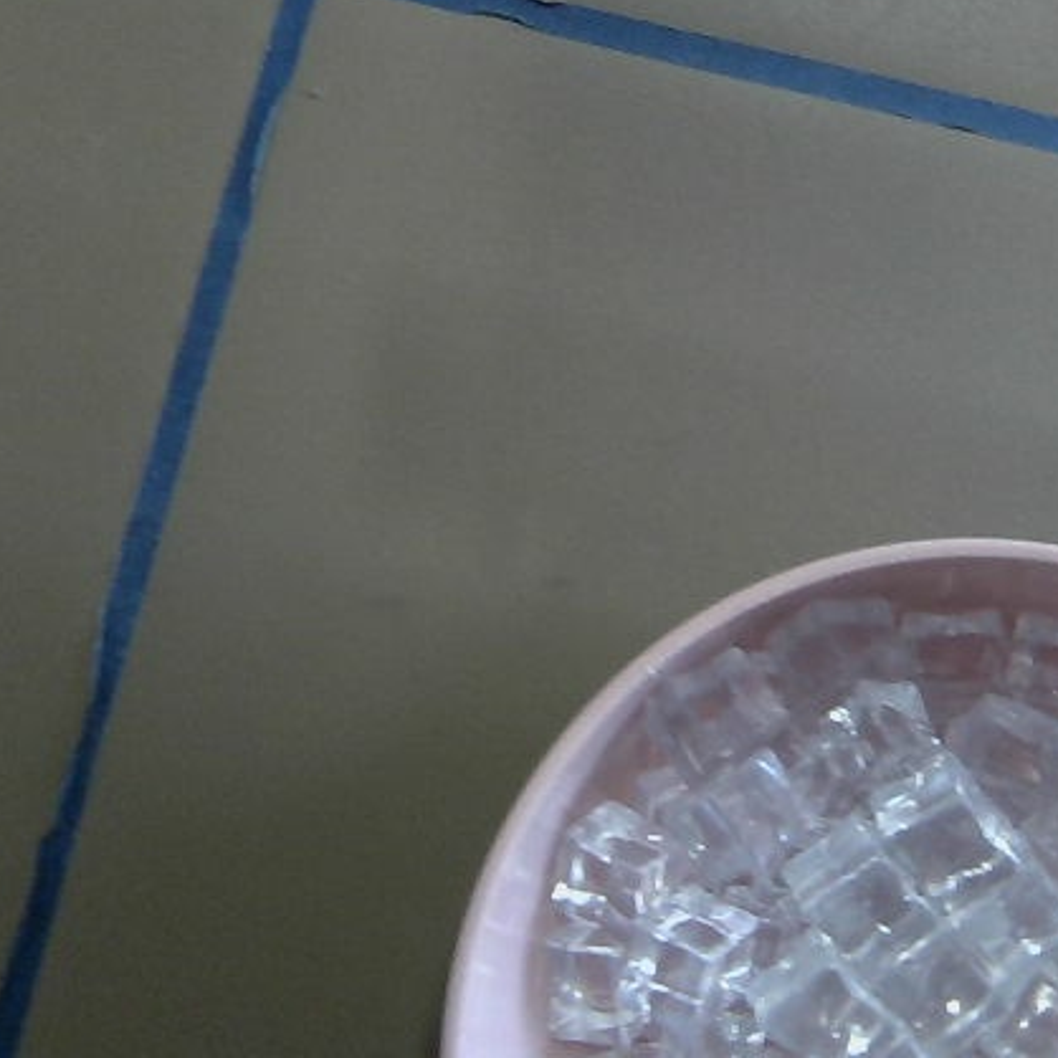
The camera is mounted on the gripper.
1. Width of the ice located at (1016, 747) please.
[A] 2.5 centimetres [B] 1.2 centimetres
[A]
